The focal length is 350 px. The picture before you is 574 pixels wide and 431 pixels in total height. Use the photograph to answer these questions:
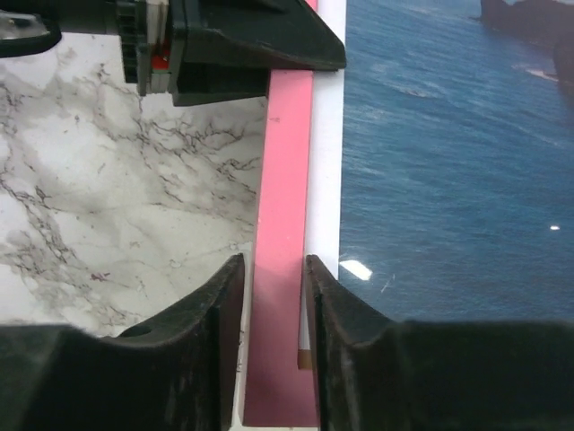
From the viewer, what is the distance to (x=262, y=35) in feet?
0.486

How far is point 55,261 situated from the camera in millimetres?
264

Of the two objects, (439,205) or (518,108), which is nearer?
(439,205)

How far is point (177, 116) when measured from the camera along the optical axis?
28.8cm

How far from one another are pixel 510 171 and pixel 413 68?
0.265 ft

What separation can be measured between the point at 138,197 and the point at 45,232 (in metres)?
0.078

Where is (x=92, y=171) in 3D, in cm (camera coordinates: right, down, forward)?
(-15.9, -3.8, 28.1)

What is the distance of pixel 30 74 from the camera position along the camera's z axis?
30.9cm

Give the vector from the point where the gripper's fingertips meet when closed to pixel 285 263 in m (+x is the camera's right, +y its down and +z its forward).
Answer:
(0.004, 0.000, 0.000)

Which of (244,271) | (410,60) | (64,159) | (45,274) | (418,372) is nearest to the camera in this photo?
(418,372)

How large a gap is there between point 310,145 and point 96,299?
19.6cm

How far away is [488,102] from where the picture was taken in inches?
8.07

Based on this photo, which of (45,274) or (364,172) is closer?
(364,172)

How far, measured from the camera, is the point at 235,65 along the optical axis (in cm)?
15.3

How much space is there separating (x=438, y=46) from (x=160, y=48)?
15.8 cm

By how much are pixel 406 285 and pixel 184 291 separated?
155mm

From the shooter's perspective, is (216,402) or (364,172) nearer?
(216,402)

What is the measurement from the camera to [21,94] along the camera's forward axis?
0.998ft

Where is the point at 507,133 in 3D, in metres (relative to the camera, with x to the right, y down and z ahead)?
(0.127, -0.049, 0.203)

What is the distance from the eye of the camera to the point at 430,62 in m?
0.203

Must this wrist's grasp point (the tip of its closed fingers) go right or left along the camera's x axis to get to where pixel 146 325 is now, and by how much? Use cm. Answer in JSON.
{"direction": "left", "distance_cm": 2.6}

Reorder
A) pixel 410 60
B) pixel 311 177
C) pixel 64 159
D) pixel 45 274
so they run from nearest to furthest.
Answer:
pixel 311 177 → pixel 410 60 → pixel 45 274 → pixel 64 159

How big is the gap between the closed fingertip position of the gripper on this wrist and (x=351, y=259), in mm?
43

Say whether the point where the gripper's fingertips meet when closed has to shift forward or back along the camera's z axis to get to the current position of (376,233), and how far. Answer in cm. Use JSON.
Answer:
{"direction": "forward", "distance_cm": 2.9}

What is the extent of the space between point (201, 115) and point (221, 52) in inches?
6.00

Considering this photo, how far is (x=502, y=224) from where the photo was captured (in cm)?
19.2

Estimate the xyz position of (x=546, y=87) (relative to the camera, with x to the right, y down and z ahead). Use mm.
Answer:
(159, -81, 215)
